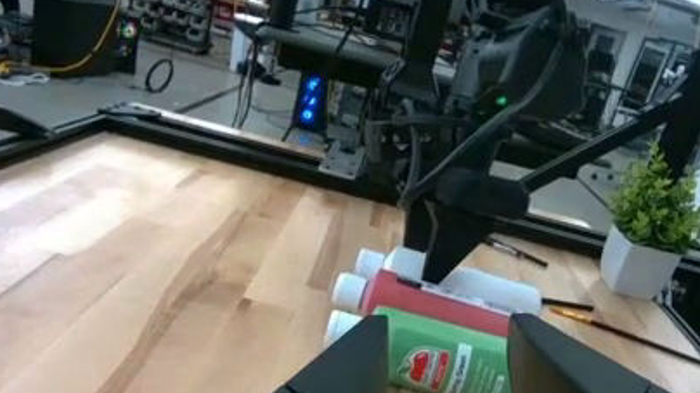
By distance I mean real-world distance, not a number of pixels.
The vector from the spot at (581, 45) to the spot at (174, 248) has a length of 14 inches.
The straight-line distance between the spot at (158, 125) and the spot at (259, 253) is 13 inches.
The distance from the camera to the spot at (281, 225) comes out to 24 inches.
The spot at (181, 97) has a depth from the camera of 181 inches.
